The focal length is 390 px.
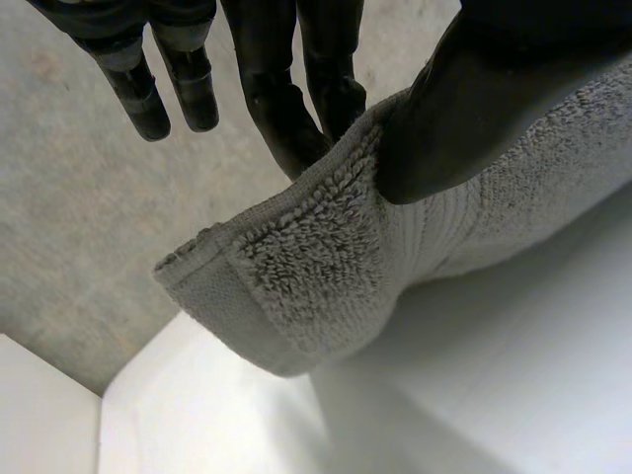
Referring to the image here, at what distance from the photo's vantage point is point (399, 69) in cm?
83.4

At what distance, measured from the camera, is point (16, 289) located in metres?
0.578

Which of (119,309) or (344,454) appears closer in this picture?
(344,454)

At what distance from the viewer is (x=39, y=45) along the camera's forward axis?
1.801 feet

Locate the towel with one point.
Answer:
[317,276]

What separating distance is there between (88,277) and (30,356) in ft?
0.448

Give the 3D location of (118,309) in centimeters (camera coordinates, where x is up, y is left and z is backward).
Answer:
(-11.6, 33.4, -64.7)

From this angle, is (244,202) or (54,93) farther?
(244,202)

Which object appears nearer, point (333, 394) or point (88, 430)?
point (333, 394)

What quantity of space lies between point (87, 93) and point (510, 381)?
659 mm

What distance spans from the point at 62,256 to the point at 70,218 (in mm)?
60

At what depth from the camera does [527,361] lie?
0.771 feet

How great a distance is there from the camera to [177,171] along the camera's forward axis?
65.9 centimetres

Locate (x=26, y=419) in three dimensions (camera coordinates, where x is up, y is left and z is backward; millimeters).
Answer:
(-214, 348, -460)

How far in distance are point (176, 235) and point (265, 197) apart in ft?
0.575

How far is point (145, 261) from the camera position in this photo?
65.6cm

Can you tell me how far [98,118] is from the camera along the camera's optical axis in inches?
23.38

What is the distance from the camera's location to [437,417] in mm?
246
